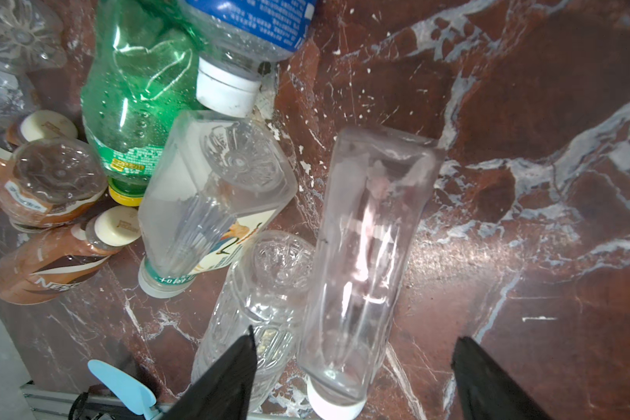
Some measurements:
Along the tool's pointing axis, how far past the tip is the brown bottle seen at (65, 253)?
13.0 centimetres.
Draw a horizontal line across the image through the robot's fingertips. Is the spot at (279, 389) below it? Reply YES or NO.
YES.
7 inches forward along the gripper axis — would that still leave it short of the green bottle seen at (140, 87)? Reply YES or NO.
NO.
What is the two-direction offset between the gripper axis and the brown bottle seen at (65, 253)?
25.3 centimetres left, 5.8 centimetres down.
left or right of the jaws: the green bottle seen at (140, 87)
Left.
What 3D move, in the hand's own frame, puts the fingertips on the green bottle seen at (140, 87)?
10.9 centimetres left, 7.5 centimetres up, 8.8 centimetres forward.
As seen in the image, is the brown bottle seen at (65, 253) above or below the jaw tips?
Above.
